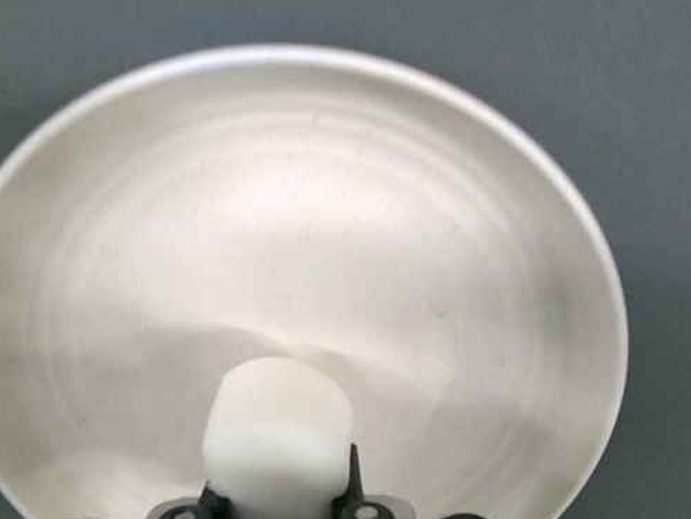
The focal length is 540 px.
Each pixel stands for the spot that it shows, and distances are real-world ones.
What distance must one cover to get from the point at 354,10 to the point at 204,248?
0.260ft

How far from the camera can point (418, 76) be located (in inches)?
5.19

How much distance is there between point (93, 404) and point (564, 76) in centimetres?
17.9

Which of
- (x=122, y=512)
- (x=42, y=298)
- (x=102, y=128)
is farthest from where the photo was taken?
(x=122, y=512)

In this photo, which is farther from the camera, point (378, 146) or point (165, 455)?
point (165, 455)

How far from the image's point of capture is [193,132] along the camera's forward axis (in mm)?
151

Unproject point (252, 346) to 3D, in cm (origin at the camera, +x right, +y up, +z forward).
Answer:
(-3.1, -2.9, 17.7)

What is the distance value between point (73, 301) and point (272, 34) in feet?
0.329

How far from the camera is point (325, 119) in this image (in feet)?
0.497

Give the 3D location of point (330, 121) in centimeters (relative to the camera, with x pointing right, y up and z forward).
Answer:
(-0.4, 3.8, 15.2)

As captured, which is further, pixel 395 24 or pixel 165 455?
pixel 165 455

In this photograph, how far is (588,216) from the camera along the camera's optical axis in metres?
0.149

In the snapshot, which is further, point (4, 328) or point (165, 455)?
point (165, 455)

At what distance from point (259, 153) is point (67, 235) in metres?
0.062

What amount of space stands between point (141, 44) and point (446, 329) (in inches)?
4.88

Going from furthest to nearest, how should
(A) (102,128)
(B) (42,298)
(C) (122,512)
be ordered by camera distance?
(C) (122,512) → (B) (42,298) → (A) (102,128)

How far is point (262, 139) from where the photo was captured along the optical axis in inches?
6.04

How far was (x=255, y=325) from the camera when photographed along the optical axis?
175 millimetres

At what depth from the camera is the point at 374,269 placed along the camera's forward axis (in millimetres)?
169

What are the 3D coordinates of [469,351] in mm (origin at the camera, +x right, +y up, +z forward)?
(41, -31, 181)

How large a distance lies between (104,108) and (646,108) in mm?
149

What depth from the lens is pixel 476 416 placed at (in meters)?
0.188

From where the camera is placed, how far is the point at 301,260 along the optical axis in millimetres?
167
